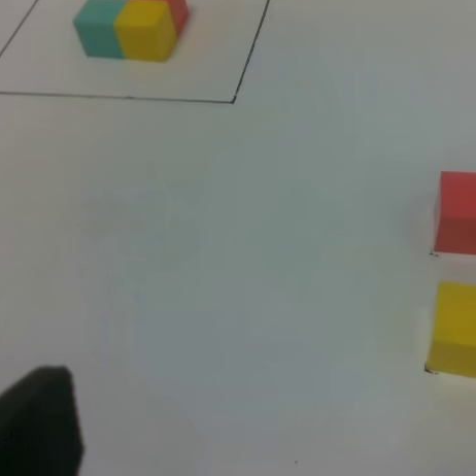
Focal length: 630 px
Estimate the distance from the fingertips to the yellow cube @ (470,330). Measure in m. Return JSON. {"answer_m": 0.257}
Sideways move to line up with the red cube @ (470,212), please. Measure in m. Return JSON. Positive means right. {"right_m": 0.128}
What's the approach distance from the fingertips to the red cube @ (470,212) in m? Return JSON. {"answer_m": 0.275}
